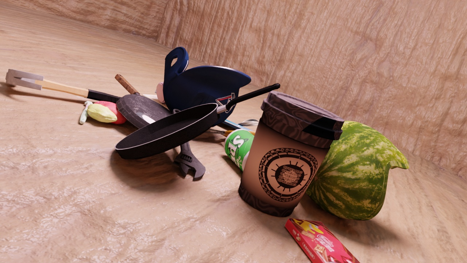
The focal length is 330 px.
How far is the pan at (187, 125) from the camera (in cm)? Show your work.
Edges: (119, 155), (279, 84)
Physical size across the line of sight ≈ 35.8 cm
Apparent size = √((279 - 119)² + (155 - 84)²) = 175 px
Distance from the camera = focal length · physical size / apparent size = 330 · 35.8 / 175 = 67.5 cm
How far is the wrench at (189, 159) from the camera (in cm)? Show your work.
Edges: (180, 145), (201, 178)
Physical size across the line of sight ≈ 9.4 cm
Apparent size = √((201 - 180)² + (178 - 145)²) = 39 px
Distance from the camera = focal length · physical size / apparent size = 330 · 9.4 / 39 = 79.5 cm
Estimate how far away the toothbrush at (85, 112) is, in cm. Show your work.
Edges: (89, 100), (80, 124)
Physical size across the line of sight ≈ 6.2 cm
Apparent size = √((89 - 80)² + (124 - 100)²) = 26 px
Distance from the camera = focal length · physical size / apparent size = 330 · 6.2 / 26 = 78.7 cm
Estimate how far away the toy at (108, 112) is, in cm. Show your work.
Edges: (87, 113), (125, 118)
Physical size across the line of sight ≈ 9.8 cm
Apparent size = √((125 - 87)² + (118 - 113)²) = 38 px
Distance from the camera = focal length · physical size / apparent size = 330 · 9.8 / 38 = 85.1 cm
